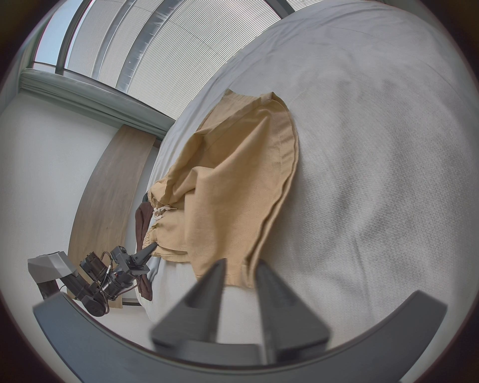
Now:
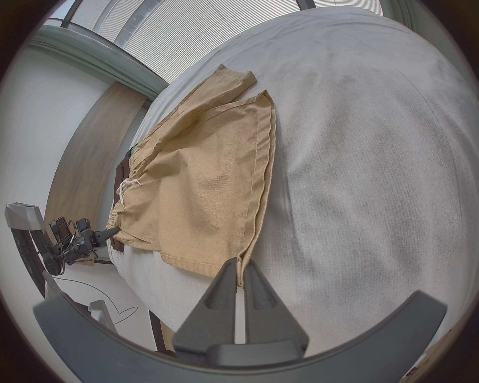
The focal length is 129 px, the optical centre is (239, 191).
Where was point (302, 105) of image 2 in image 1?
[350, 128]
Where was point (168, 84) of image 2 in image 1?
[174, 121]
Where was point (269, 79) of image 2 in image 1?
[290, 98]
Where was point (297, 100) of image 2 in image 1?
[341, 122]
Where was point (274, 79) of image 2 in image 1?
[297, 96]
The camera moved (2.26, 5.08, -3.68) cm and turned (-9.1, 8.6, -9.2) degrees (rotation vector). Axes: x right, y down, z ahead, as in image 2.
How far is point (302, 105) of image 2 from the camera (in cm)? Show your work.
In image 1: (350, 128)
Lens distortion: too large to triangulate
Depth by eye ≈ 13.8 cm
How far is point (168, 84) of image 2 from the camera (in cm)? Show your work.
In image 1: (174, 121)
Lens distortion: too large to triangulate
Depth by eye ≈ 87.9 cm
